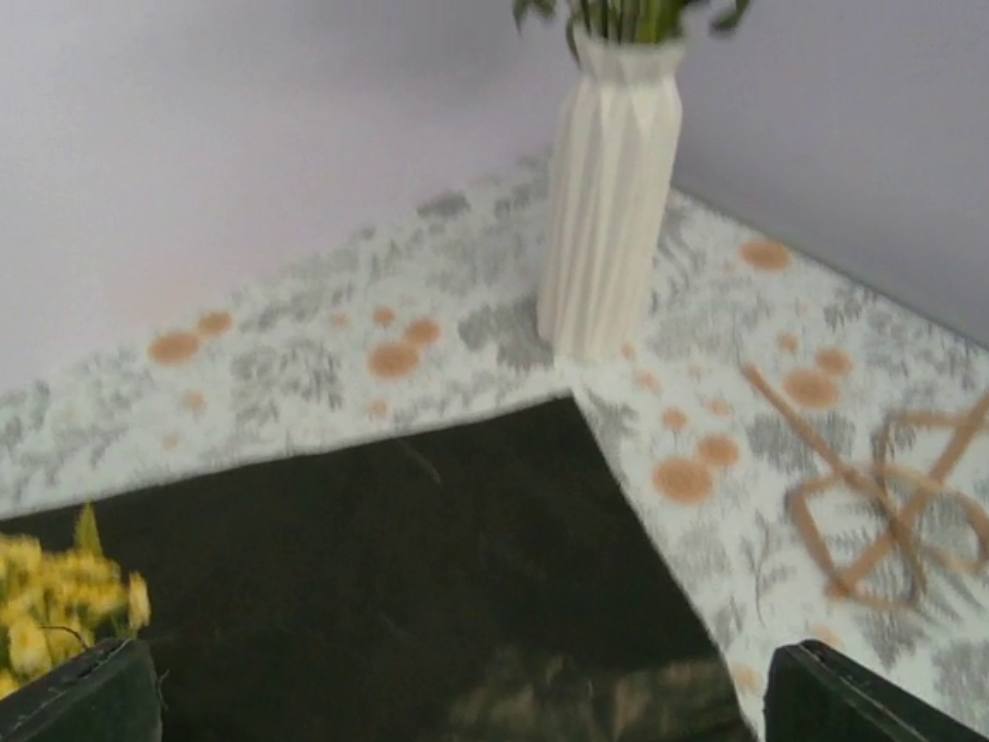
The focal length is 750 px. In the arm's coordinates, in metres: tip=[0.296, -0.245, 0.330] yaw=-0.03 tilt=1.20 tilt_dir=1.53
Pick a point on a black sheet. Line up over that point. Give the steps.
Black sheet: at (439, 661)
Where the gripper would land: below the picture
Error right in the picture ~ -0.008 m
Error up in the picture ~ 0.150 m
Picture right, in the arm's axes = (cos(yaw), sin(yaw)) = (cos(-0.03), sin(-0.03)) = (1.000, -0.030)
Picture up, in the arm's axes = (-sin(yaw), cos(yaw)) = (0.030, 1.000)
Move = error right * picture right + error up * picture up = -0.008 * (1.000, -0.030) + 0.150 * (0.030, 1.000) = (-0.004, 0.150) m
Goal = tip + move = (0.296, -0.245) + (-0.004, 0.150) = (0.292, -0.095) m
Length of the move = sqrt((-0.004)**2 + 0.150**2) = 0.150 m
Lined up before the move (within 0.02 m)? 0.150 >= 0.02, so no
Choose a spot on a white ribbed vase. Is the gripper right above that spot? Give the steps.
White ribbed vase: at (616, 142)
Where the gripper would land: below the picture
Error right in the picture ~ 0.100 m
Error up in the picture ~ 0.398 m
Picture right, in the arm's axes = (cos(yaw), sin(yaw)) = (cos(-0.03), sin(-0.03)) = (1.000, -0.030)
Picture up, in the arm's axes = (-sin(yaw), cos(yaw)) = (0.030, 1.000)
Move = error right * picture right + error up * picture up = 0.100 * (1.000, -0.030) + 0.398 * (0.030, 1.000) = (0.112, 0.395) m
Goal = tip + move = (0.296, -0.245) + (0.112, 0.395) = (0.408, 0.150) m
Length of the move = sqrt(0.112**2 + 0.395**2) = 0.411 m
Lined up (within 0.02 m)? 0.411 >= 0.02, so no
